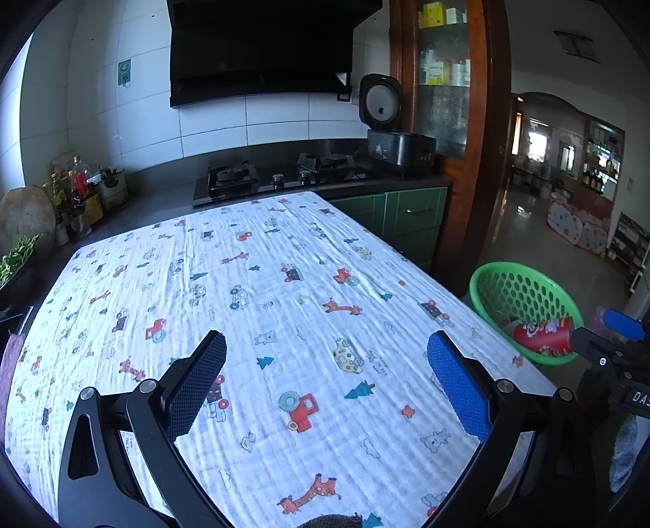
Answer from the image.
* **nearer the camera, the surface at (343,169) or the surface at (378,394):** The surface at (378,394)
* **which farther the surface at (260,226) or the surface at (501,122):** The surface at (501,122)
* **distance between the surface at (378,394) and the surface at (501,122):** 1.301m
* **camera depth of the surface at (447,216):** 1.171m
